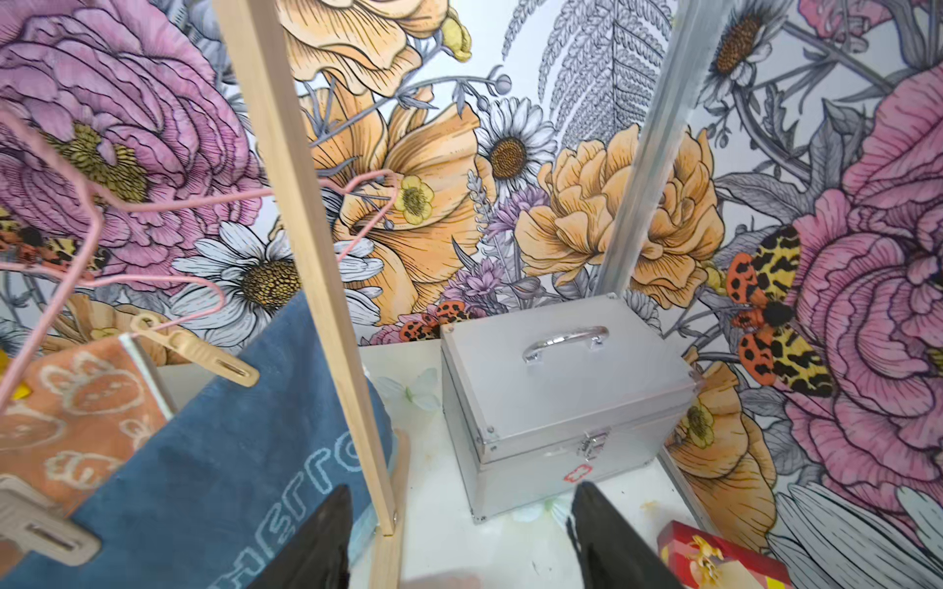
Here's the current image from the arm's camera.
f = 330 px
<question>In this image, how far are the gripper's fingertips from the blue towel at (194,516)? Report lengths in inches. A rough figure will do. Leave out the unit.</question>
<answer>10</answer>
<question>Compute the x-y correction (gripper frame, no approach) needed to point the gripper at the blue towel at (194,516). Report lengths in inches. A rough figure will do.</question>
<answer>left by 7, down by 5</answer>
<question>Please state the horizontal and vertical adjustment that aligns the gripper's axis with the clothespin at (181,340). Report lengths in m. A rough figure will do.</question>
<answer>left by 0.19, down by 0.03</answer>
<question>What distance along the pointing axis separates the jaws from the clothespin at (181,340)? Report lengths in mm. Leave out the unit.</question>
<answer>123</answer>
